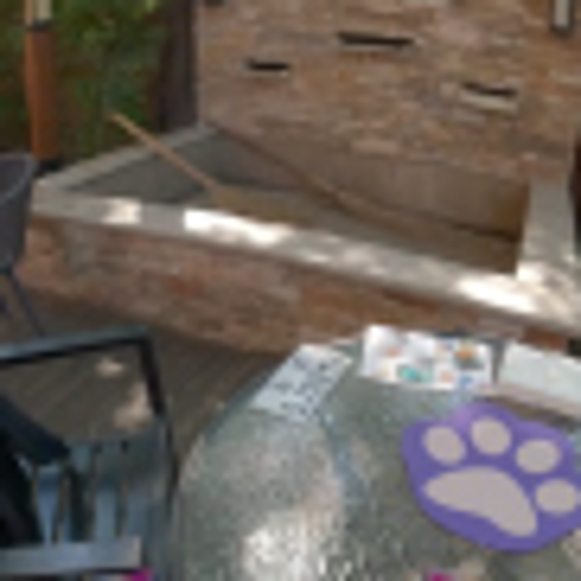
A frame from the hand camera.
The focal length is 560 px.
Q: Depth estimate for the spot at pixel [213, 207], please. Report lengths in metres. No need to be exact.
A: 3.45 m.
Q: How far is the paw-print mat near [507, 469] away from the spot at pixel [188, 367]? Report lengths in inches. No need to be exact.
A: 63 in.
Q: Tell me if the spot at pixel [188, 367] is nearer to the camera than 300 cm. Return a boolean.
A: True
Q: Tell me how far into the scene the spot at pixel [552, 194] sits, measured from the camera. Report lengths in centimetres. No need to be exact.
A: 282 cm.
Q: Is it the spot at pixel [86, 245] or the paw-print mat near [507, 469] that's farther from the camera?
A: The spot at pixel [86, 245].
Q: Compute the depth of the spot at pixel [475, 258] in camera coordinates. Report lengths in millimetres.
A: 3007 mm.
